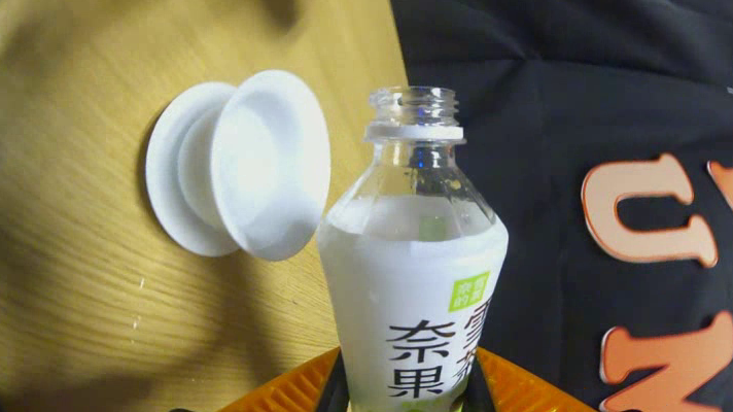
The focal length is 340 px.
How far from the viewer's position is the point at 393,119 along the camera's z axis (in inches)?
3.46

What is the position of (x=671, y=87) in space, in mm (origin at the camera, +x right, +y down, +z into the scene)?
(771, -359, 521)

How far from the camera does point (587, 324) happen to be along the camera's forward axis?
405 millimetres

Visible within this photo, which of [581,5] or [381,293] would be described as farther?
[581,5]

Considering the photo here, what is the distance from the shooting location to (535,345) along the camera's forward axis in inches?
16.62

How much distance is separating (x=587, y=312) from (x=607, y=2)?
86.9 centimetres

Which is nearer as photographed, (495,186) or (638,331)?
(638,331)

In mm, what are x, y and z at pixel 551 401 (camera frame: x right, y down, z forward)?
(58, 74, 78)

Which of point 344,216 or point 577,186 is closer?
point 344,216

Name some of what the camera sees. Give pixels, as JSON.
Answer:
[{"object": "water bottle", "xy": [412, 282]}]

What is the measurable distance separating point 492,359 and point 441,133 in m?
0.10

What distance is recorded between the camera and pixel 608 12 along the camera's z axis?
21.27 inches

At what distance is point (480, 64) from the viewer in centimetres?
66.5

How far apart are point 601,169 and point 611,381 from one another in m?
0.44

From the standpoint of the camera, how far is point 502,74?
0.64 m

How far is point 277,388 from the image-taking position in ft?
0.33

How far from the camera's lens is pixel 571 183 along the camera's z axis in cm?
53.0

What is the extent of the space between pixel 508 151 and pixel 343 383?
1.984 feet
